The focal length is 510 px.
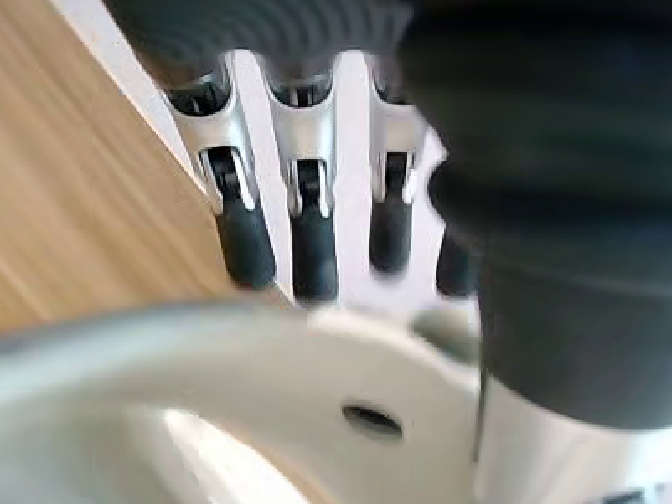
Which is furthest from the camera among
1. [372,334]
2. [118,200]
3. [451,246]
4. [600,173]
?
[451,246]

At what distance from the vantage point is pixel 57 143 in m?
0.14

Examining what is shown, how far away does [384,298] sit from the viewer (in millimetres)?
184

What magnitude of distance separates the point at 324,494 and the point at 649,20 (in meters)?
0.12

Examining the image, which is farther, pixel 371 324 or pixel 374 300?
pixel 374 300

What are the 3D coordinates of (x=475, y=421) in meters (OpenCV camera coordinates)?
(0.028, 0.033, 0.097)

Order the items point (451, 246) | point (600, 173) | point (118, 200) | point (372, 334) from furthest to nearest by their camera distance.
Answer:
point (451, 246) > point (118, 200) > point (372, 334) > point (600, 173)

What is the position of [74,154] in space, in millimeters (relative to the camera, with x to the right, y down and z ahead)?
(-70, -25, 139)

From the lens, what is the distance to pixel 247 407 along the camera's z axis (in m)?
0.12

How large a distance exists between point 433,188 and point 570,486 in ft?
0.13

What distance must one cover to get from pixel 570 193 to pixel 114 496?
0.11m

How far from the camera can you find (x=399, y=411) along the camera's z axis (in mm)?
107

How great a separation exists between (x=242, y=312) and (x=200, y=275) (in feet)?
0.06

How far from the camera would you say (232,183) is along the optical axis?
137 mm

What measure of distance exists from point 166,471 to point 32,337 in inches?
1.77

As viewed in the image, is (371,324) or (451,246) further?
(451,246)

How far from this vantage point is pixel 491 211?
0.171 ft

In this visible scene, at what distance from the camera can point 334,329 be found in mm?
102

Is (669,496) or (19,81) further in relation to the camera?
(669,496)

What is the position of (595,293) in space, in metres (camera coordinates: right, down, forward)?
(0.025, 0.004, 0.050)

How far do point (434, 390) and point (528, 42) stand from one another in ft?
0.24

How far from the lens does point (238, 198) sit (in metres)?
0.14

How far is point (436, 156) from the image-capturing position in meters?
0.20
